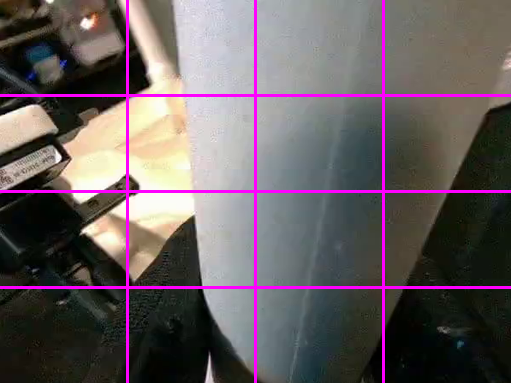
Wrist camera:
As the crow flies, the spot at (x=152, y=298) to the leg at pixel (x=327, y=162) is 5 centimetres.
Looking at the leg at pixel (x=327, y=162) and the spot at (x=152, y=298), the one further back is the spot at (x=152, y=298).
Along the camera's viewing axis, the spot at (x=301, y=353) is 6 centimetres out.
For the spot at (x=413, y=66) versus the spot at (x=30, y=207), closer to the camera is the spot at (x=413, y=66).
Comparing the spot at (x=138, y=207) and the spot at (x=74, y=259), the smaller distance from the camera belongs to the spot at (x=74, y=259).
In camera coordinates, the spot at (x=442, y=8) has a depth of 4 centimetres.
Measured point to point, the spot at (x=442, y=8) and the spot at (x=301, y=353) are 6 centimetres apart.
